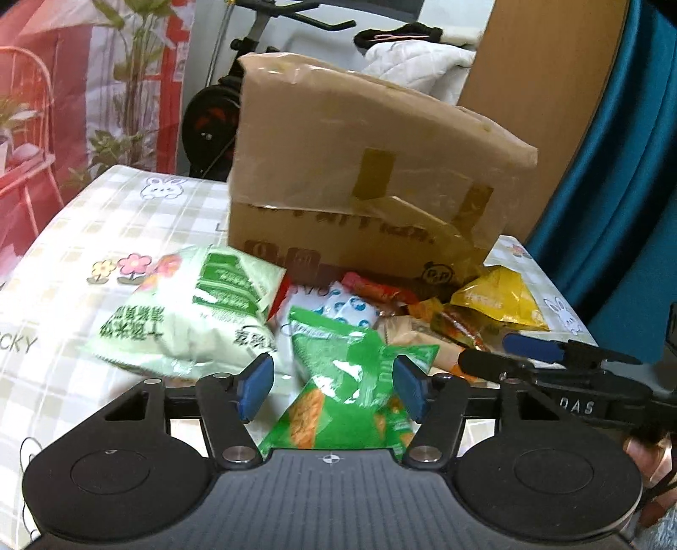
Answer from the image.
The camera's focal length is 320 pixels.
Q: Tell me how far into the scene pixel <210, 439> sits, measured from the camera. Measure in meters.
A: 0.062
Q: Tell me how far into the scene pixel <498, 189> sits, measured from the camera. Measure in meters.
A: 0.263
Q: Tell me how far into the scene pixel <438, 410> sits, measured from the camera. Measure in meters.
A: 0.076
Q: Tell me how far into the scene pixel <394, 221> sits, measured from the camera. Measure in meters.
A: 0.293
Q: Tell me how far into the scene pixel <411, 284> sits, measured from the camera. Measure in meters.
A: 0.341
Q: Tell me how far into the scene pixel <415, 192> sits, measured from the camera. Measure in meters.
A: 0.274
